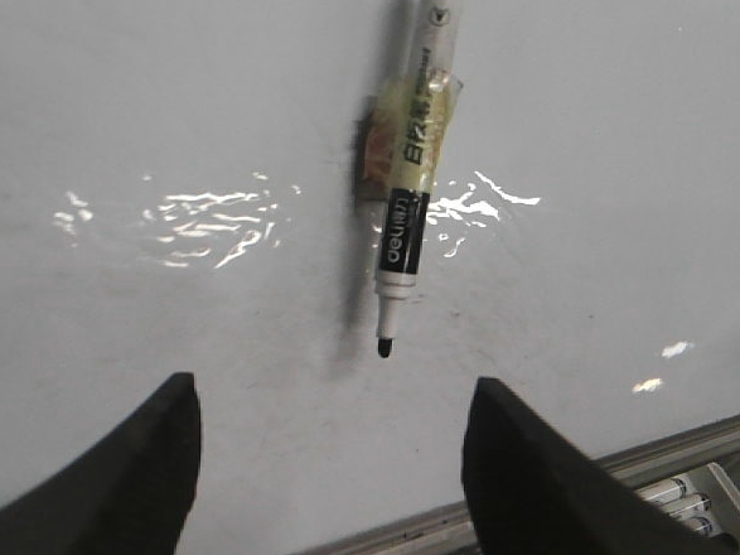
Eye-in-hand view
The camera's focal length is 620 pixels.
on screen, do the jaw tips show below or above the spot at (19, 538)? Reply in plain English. In the image, the jaw tips are above the spot at (19, 538).
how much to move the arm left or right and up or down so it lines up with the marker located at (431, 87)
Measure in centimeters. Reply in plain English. 3.4 cm to the right and 4.7 cm up to line up with the marker located at (431, 87).
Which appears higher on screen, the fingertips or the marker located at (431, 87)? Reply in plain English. The marker located at (431, 87) is higher in the photo.
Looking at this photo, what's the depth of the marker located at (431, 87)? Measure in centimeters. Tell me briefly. That's 21.2 cm.
